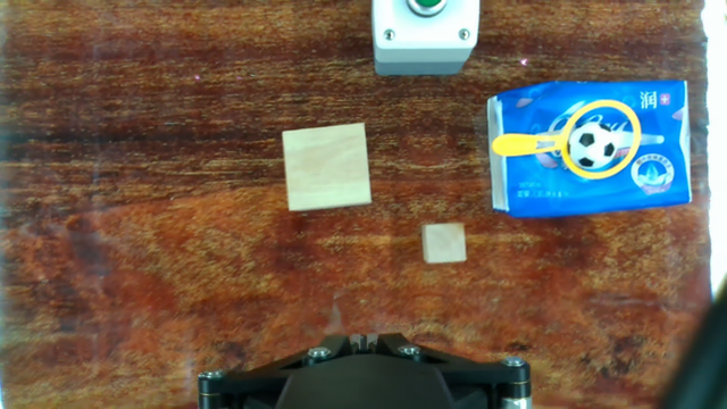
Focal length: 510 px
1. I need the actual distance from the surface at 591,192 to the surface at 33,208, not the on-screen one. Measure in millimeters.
~459 millimeters
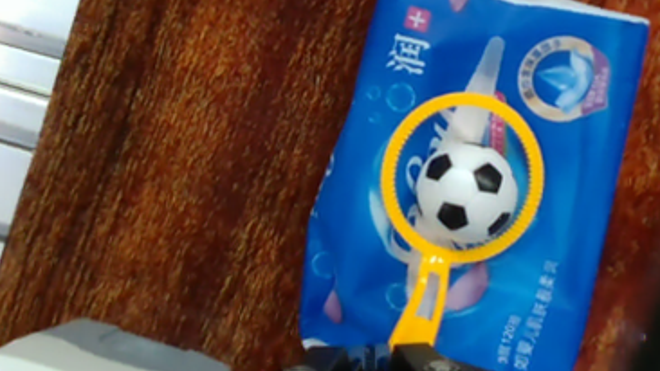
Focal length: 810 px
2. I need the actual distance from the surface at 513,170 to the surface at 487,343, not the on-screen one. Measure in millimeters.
~62 millimeters
